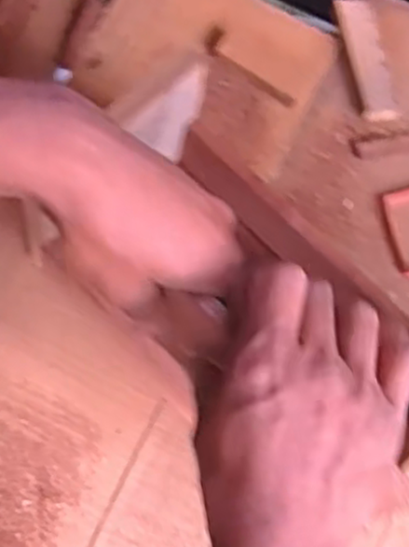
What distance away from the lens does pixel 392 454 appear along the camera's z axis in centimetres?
33.1

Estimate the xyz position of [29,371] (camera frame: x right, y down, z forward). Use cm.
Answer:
(-13.4, 7.5, 54.2)

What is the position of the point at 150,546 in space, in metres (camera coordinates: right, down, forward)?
(-0.039, 0.198, 0.512)

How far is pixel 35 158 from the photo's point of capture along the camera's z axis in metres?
0.293

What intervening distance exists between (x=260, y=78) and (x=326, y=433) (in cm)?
40.4

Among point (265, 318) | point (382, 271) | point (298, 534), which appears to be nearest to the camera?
point (298, 534)

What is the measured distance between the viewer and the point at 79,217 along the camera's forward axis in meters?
0.316

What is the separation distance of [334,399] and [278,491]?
1.85 inches

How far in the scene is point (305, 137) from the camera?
25.10 inches

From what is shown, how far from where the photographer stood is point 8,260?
0.565 m

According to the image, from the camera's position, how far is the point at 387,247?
61.4 cm

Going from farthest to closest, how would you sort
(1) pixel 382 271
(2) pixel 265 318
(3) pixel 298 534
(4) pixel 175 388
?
(1) pixel 382 271
(4) pixel 175 388
(2) pixel 265 318
(3) pixel 298 534

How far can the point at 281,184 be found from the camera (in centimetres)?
61.6

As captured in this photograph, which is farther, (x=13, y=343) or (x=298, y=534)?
(x=13, y=343)

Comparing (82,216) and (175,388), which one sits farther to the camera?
(175,388)

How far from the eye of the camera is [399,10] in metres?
0.689

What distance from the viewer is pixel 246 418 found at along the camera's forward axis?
310 millimetres

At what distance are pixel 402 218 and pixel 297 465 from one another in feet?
1.192

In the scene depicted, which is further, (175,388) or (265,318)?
(175,388)

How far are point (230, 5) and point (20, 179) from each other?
42.3 centimetres

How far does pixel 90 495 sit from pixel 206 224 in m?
0.270

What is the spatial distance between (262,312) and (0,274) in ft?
0.984

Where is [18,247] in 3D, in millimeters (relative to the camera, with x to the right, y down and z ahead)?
(-147, -20, 568)
